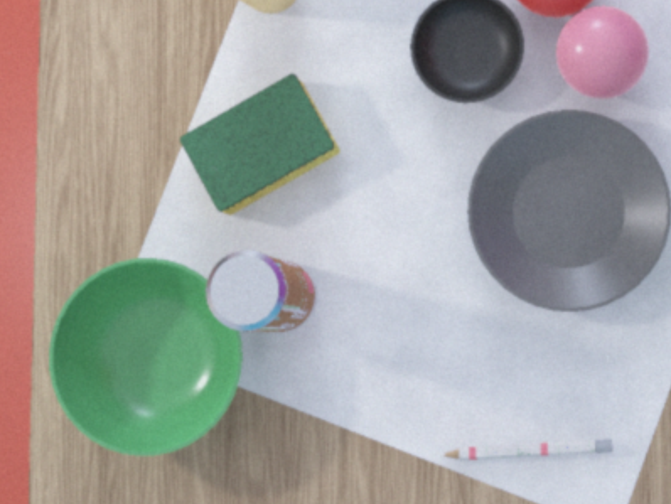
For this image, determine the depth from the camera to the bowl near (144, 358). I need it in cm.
105.3

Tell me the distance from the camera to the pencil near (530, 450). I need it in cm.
99.9

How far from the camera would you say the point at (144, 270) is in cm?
102.5

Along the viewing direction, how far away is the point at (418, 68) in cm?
101.7

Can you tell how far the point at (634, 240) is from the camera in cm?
99.6

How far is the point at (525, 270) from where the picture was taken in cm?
100.6

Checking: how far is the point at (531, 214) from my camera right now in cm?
101.5

